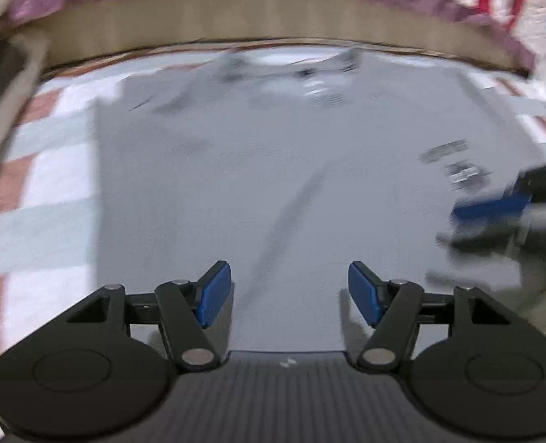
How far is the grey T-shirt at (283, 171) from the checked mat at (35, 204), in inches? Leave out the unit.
8.9
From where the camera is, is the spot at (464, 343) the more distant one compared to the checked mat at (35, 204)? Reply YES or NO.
NO
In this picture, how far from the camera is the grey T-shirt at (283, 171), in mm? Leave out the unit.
241
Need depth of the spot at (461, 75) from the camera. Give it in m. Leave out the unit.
0.362
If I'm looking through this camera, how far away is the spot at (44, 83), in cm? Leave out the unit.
31.5
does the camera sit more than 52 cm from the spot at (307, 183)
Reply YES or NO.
NO
